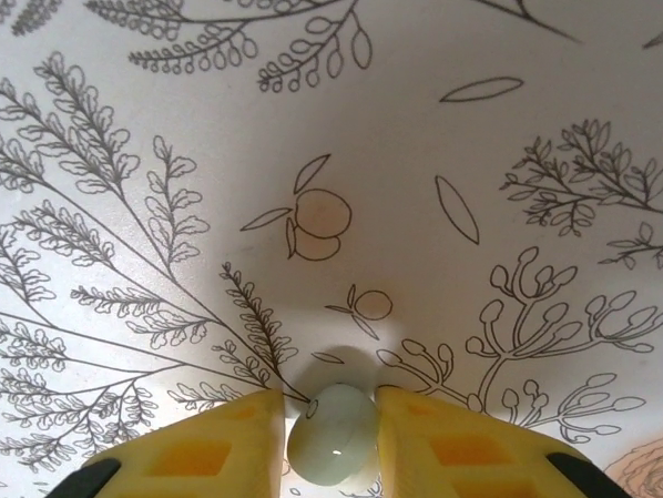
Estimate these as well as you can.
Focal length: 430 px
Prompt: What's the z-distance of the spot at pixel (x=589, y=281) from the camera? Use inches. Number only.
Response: 2.9

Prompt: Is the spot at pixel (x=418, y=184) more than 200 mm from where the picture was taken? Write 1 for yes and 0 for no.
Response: 0

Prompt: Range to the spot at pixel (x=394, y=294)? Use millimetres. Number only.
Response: 78

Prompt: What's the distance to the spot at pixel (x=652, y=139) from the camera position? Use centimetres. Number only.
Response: 6.2

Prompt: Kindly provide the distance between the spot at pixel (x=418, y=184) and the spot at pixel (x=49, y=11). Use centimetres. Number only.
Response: 5.7

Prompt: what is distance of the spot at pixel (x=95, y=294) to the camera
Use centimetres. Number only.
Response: 8.2

